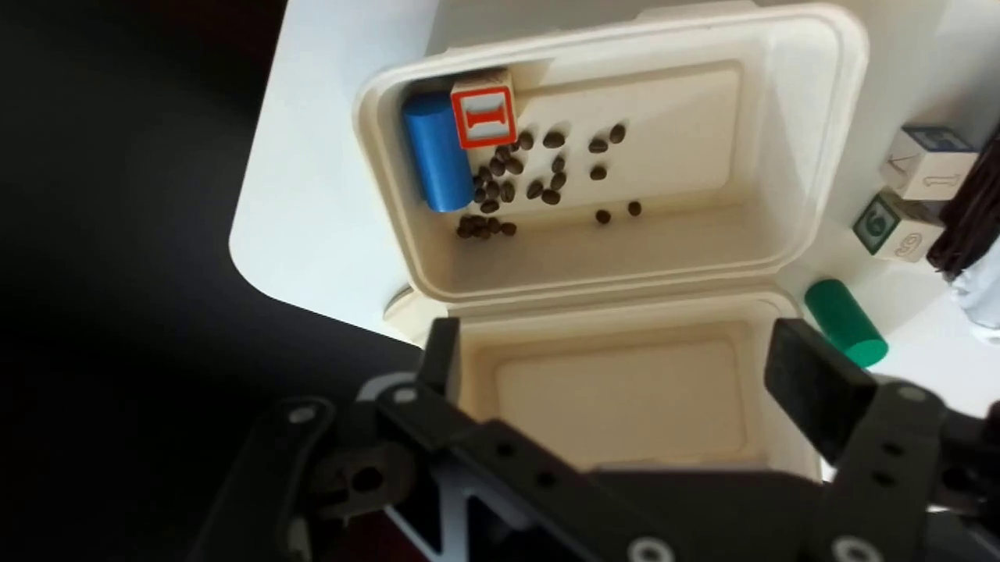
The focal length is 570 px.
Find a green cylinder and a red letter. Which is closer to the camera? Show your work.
Green cylinder: at (844, 321), depth ~ 37.7 cm
Red letter: at (483, 108), depth ~ 28.7 cm
Comparison: 28.7 < 37.7
Closer to the camera: red letter
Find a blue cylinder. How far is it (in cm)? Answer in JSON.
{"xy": [439, 155], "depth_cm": 30.7}
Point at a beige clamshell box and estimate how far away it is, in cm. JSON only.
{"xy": [673, 265], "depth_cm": 34.8}
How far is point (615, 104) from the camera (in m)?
0.316
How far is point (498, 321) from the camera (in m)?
0.362
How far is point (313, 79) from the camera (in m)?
0.313
